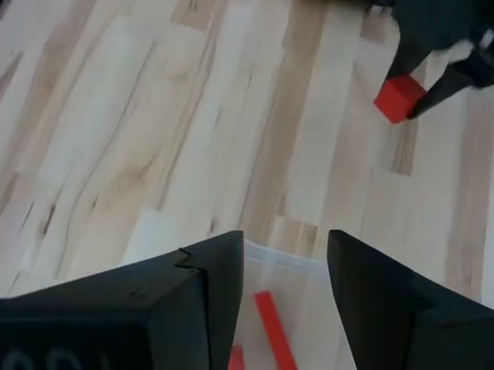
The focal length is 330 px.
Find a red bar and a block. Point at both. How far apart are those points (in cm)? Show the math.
Red bar: at (267, 308), depth ≈ 31.2 cm
Block: at (401, 91), depth ≈ 30.1 cm
Offset in the image plane ≈ 23.5 cm
Depth offset = 31.2 − 30.1 = 1.1 cm
Total distance = √(offset in the image plane² + depth offset²) = √(23.5² + 1.1²) = 23.5 cm
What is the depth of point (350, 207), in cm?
34.5
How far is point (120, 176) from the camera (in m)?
0.33
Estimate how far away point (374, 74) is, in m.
0.39
